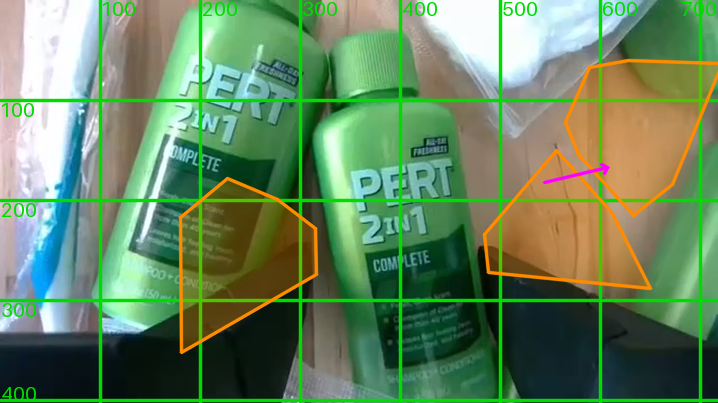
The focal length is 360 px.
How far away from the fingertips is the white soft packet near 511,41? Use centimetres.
approx. 7.0 centimetres
